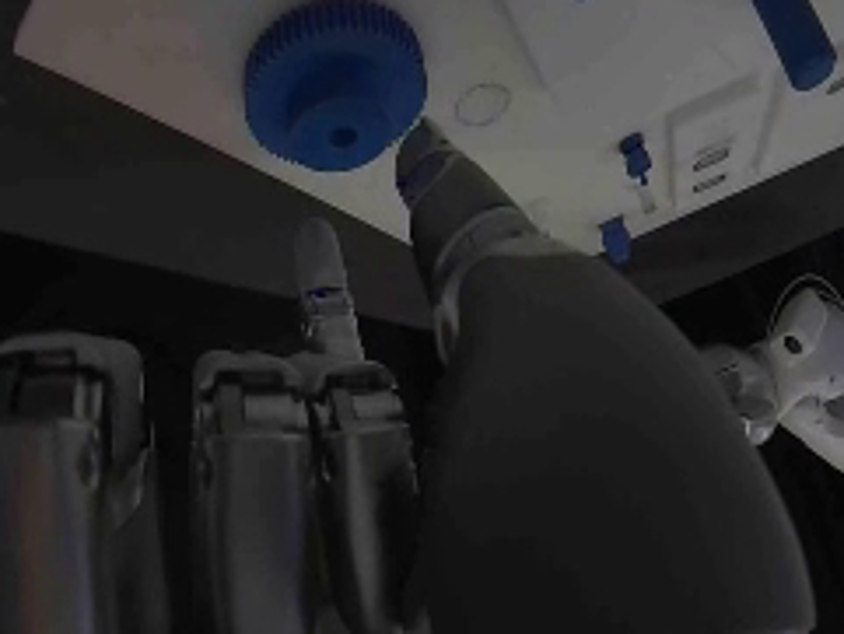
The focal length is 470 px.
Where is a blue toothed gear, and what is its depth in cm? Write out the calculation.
Position in the image: (334, 82)
Opposite edges: (336, 1), (336, 169)
Size in pixels = 169 - 1 = 168 px
Real size: about 4.9 cm
Distance = focal length * real size / size in pixels = 470 * 4.9 / 168 = 13.7 cm
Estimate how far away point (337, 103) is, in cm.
13.2
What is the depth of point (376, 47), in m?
0.129
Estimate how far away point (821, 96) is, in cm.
20.6
